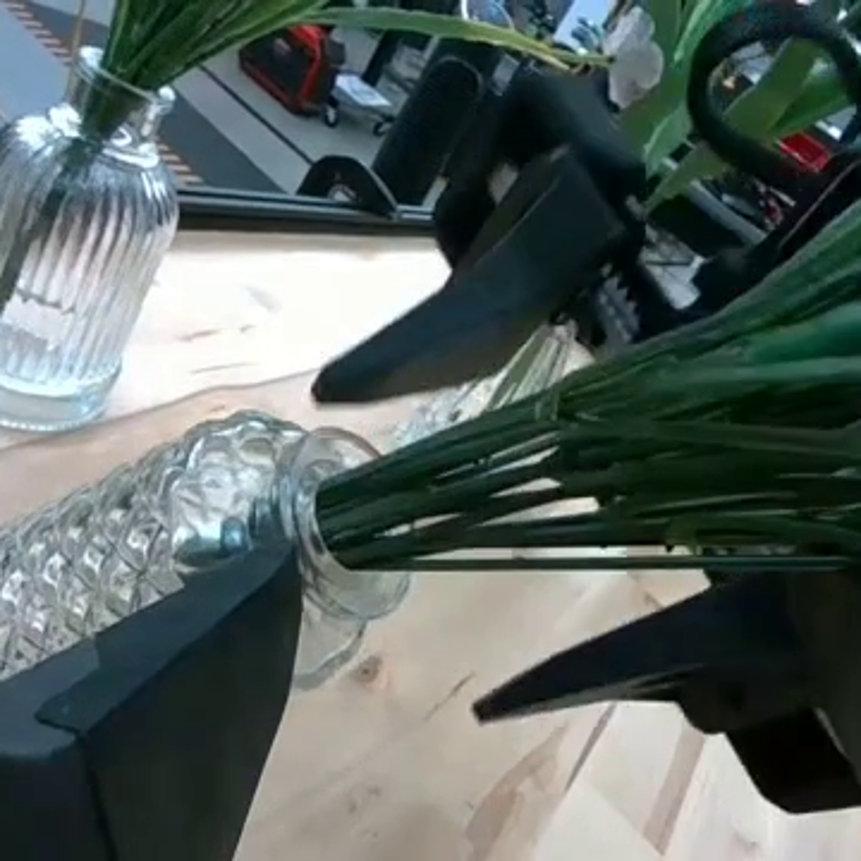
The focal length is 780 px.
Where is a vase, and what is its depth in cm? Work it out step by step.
Pixel: (72, 204)
Edges: (3, 423), (116, 83)
Size in the image = sqrt((116 - 3)^2 + (423 - 83)^2) = 358 px
True size ≈ 12.6 cm
Depth = focal length * true size / size in the image = 780 * 12.6 / 358 = 27.5 cm
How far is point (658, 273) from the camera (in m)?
0.191
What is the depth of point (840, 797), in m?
0.174
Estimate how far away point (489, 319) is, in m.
0.169
